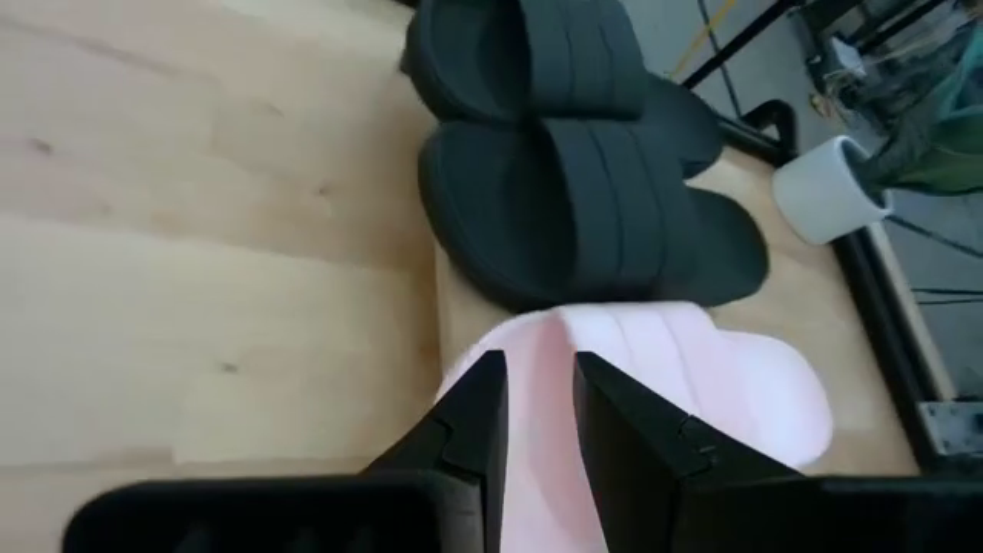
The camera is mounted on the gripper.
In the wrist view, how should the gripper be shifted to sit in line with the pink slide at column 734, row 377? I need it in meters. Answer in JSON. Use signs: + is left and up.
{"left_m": -0.091, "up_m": -0.055}
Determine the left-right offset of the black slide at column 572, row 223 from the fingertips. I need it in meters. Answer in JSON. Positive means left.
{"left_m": -0.022}
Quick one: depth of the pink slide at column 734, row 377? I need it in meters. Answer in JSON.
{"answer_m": 0.211}
